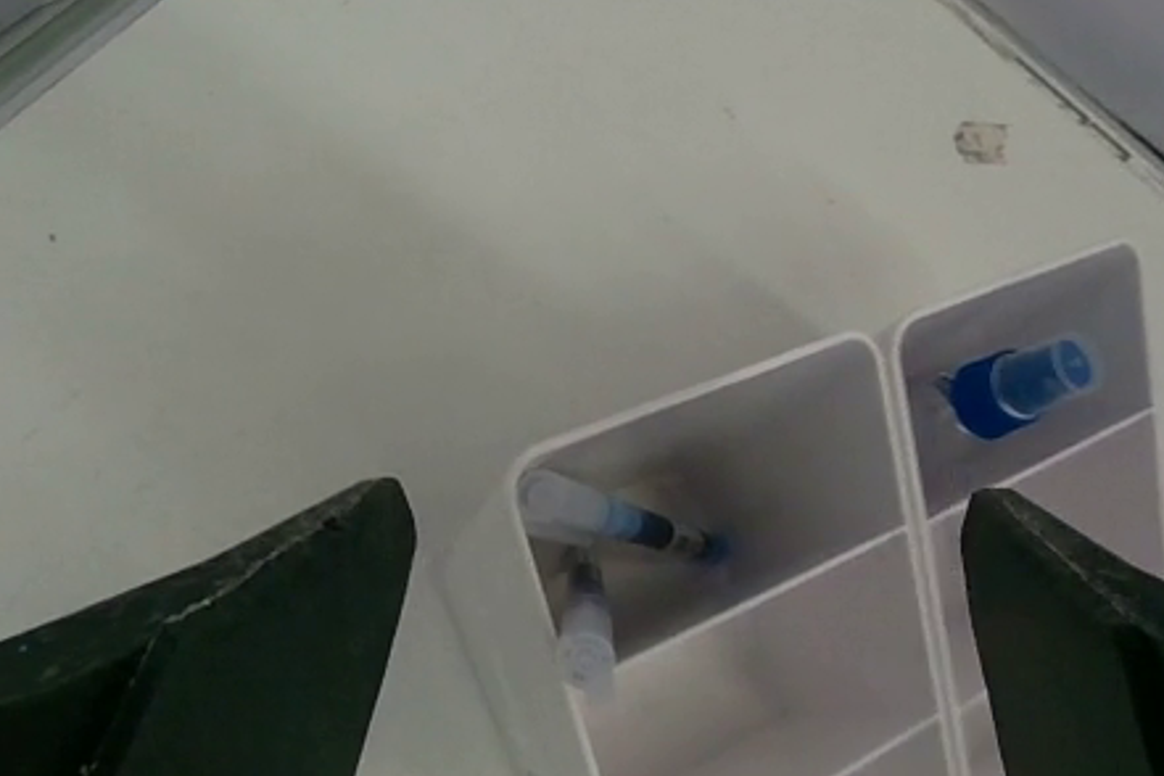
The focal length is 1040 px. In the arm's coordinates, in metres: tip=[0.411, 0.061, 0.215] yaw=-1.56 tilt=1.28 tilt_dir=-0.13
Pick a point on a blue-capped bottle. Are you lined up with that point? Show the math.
Blue-capped bottle: pixel (1017, 386)
Going straight down, the gripper lands at: (533, 601)
Error right in the picture ≈ 0.125 m
Error up in the picture ≈ 0.065 m
Picture right, in the arm's axes = (cos(yaw), sin(yaw)) = (cos(-1.56), sin(-1.56)) = (0.011, -1.000)
Picture up, in the arm's axes = (-sin(yaw), cos(yaw)) = (1.000, 0.011)
Move = error right × picture right + error up × picture up = 0.125 × (0.011, -1.000) + 0.065 × (1.000, 0.011) = (0.066, -0.124) m
New position = tip + move = (0.411, 0.061) + (0.066, -0.124) = (0.477, -0.063) m
Distance to move = √(0.066² + (-0.124)²) = 0.140 m
Lined up (within 0.02 m)? 0.140 ≥ 0.02, so no
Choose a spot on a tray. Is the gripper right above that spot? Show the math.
Tray: pixel (766, 647)
Going straight down, the gripper lands at: (533, 601)
Error right in the picture ≈ 0.102 m
Error up in the picture ≈ 0.007 m (as if seen from straight overhead; perspective puts the point's pixel below the landing spot)
Picture right, in the arm's axes = (cos(yaw), sin(yaw)) = (cos(-1.56), sin(-1.56)) = (0.011, -1.000)
Picture up, in the arm's axes = (-sin(yaw), cos(yaw)) = (1.000, 0.011)
Move = error right × picture right + error up × picture up = 0.102 × (0.011, -1.000) + 0.007 × (1.000, 0.011) = (0.008, -0.102) m
New position = tip + move = (0.411, 0.061) + (0.008, -0.102) = (0.419, -0.041) m
Distance to move = √(0.008² + (-0.102)²) = 0.102 m
Lined up (within 0.02 m)? 0.102 ≥ 0.02, so no
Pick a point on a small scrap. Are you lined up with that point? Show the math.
Small scrap: pixel (980, 143)
Going straight down, the gripper lands at: (533, 601)
Error right in the picture ≈ 0.211 m
Error up in the picture ≈ 0.232 m
Picture right, in the arm's axes = (cos(yaw), sin(yaw)) = (cos(-1.56), sin(-1.56)) = (0.011, -1.000)
Picture up, in the arm's axes = (-sin(yaw), cos(yaw)) = (1.000, 0.011)
Move = error right × picture right + error up × picture up = 0.211 × (0.011, -1.000) + 0.232 × (1.000, 0.011) = (0.234, -0.208) m
New position = tip + move = (0.411, 0.061) + (0.234, -0.208) = (0.645, -0.147) m
Distance to move = √(0.234² + (-0.208)²) = 0.313 m
Lined up (within 0.02 m)? 0.313 ≥ 0.02, so no
